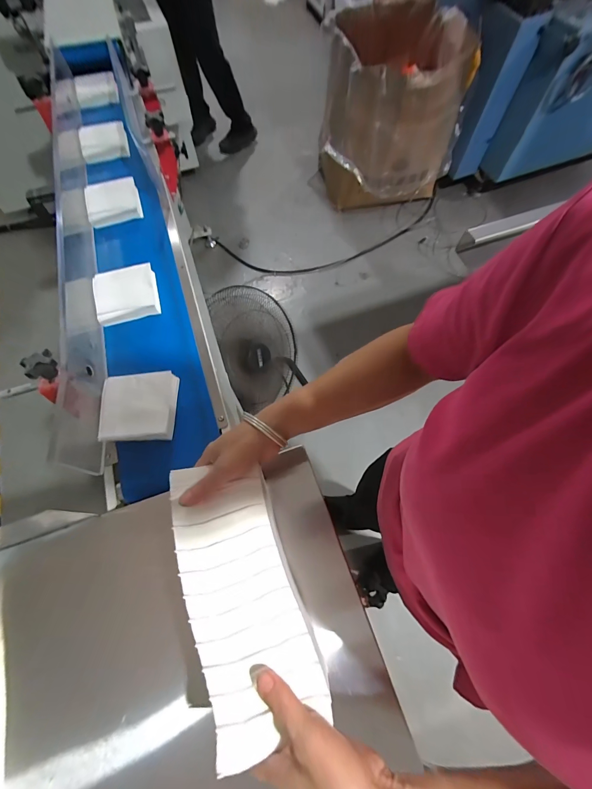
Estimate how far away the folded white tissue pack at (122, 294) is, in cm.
58.7
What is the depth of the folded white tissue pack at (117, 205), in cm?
69.2
